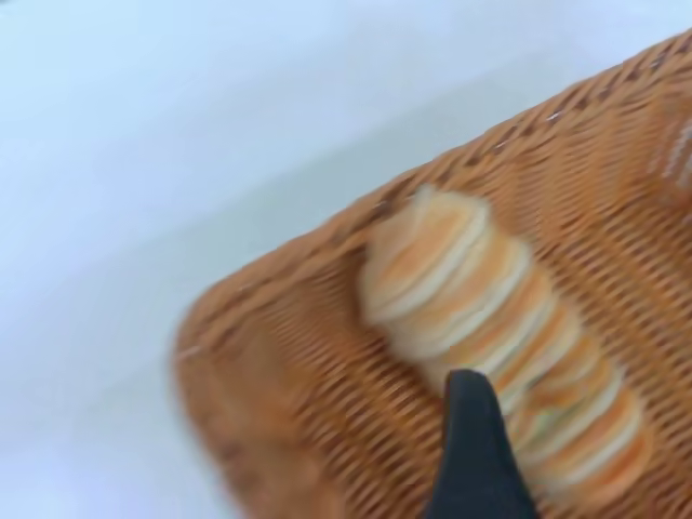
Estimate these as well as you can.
Along the optical axis, the point at (x=517, y=55) is offset behind the point at (x=177, y=320) by 62 mm.
Seen from the camera, the point at (x=308, y=102) lies at a depth of 364 mm.
The distance between the camera and the point at (x=334, y=79) comes out to 369 mm.
A string stretched from the point at (x=513, y=20) to the point at (x=177, y=320) would measure 255 mm.
Relative to the camera, the point at (x=593, y=233) sits at a depth of 334 mm.
The camera sees the point at (x=513, y=20) at a depth of 389 mm.
The point at (x=593, y=233) lies at a distance from the point at (x=334, y=79) of about 161 mm.
